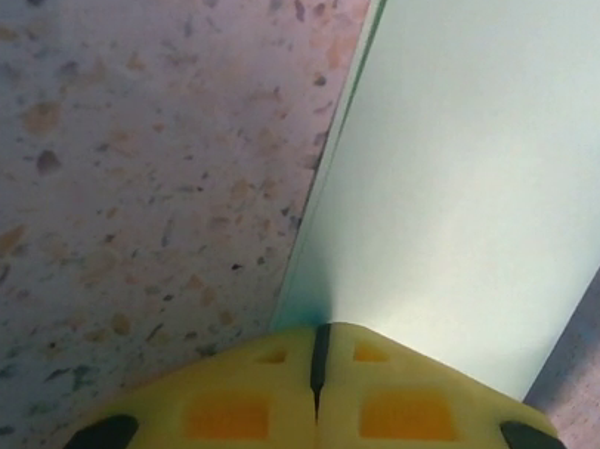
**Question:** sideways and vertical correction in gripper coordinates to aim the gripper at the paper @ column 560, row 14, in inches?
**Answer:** right 1.6, then up 1.9

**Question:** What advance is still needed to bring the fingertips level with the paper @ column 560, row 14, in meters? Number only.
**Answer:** 0.027

